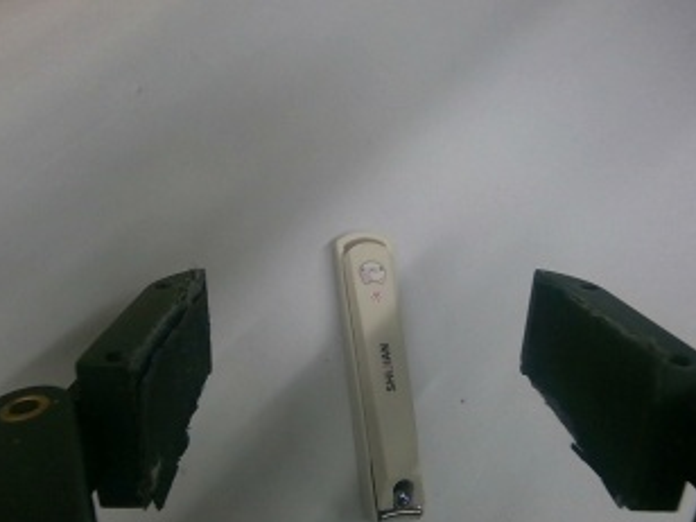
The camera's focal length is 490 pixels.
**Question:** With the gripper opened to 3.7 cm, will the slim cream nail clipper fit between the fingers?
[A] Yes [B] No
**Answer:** A

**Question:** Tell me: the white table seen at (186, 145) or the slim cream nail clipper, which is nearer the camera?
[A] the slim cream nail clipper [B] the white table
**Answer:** A

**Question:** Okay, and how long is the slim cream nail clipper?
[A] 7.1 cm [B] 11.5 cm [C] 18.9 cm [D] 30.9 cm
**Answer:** A

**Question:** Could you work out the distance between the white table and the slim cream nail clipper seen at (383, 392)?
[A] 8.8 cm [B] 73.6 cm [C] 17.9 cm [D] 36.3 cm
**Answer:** A

